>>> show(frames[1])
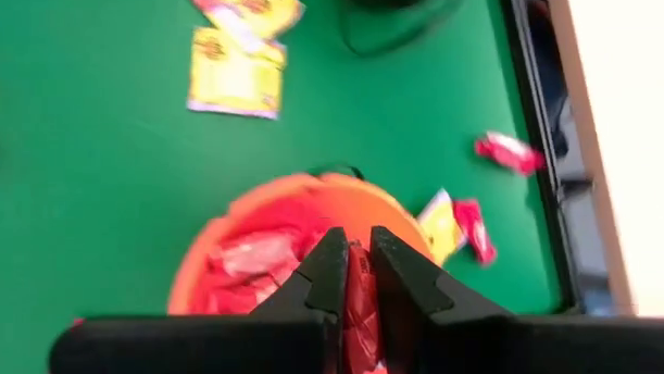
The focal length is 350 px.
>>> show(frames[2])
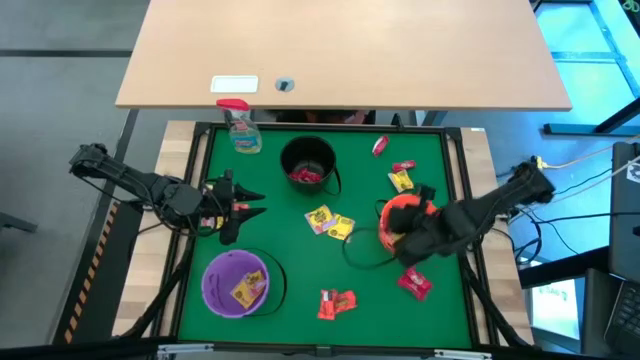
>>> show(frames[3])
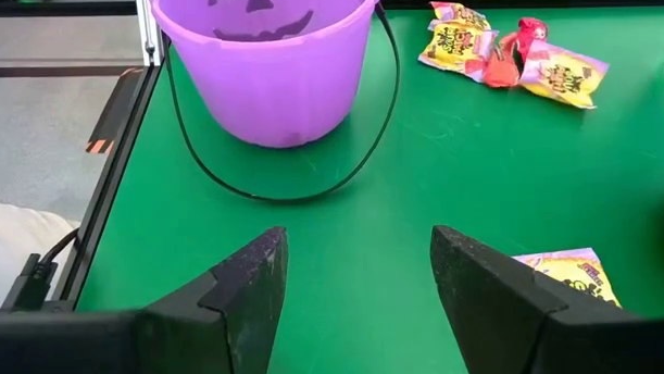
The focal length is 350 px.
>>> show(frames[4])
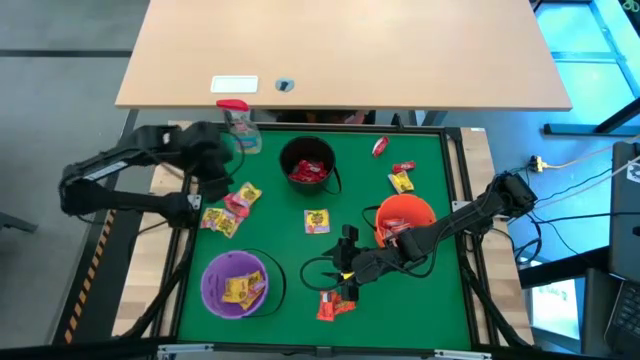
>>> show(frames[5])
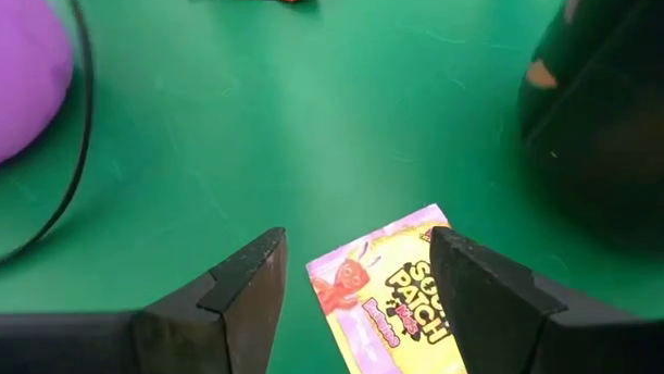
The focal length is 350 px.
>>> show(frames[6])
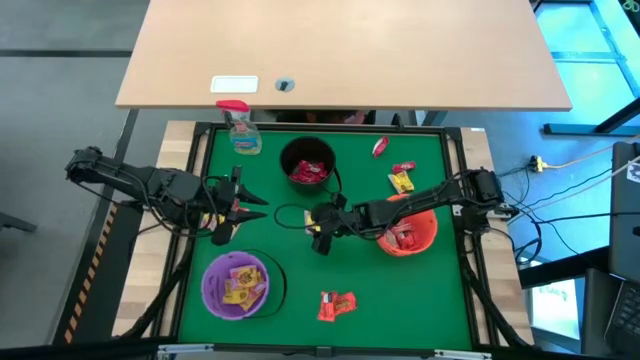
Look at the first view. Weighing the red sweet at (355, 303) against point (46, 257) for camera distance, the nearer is the red sweet at (355, 303).
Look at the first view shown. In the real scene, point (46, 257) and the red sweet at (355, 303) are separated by 0.287 meters, point to point.
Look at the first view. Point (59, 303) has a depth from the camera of 0.262 meters.
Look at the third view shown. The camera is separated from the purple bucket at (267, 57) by 0.222 meters.
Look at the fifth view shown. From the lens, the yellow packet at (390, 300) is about 0.180 meters away.
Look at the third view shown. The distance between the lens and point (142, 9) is 0.395 meters.
